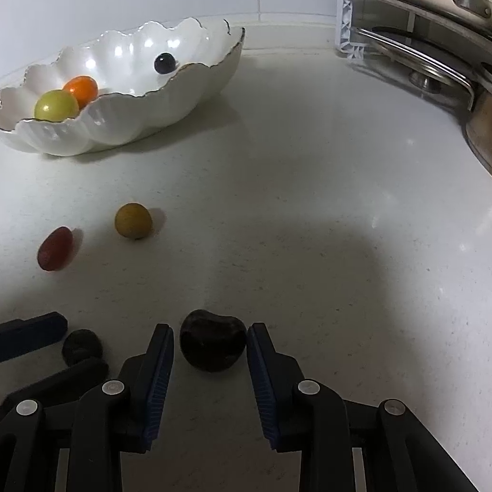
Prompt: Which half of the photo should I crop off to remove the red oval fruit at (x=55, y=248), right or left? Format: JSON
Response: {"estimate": "left"}

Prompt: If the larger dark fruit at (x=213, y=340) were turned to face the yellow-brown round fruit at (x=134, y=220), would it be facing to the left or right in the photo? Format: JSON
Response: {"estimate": "left"}

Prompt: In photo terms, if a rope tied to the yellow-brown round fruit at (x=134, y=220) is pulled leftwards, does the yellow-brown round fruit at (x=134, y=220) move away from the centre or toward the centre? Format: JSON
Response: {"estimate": "away from the centre"}

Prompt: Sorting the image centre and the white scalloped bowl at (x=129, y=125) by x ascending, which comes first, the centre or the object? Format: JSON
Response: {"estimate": "the object"}

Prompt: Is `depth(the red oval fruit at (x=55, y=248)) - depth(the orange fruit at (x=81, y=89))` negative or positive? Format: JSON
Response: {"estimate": "negative"}

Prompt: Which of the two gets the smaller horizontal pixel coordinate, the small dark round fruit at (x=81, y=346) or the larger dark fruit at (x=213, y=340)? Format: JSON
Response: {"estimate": "the small dark round fruit"}

